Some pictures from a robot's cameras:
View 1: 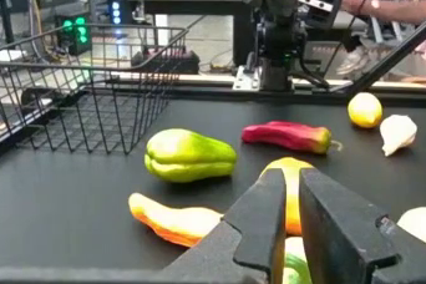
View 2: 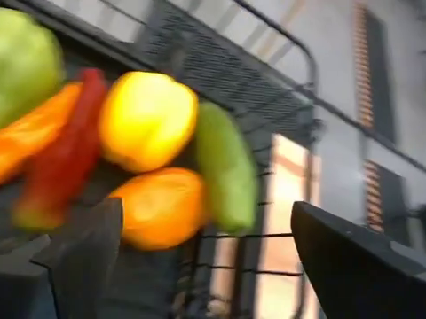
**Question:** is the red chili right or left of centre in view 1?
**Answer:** right

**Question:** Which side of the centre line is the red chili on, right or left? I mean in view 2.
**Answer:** left

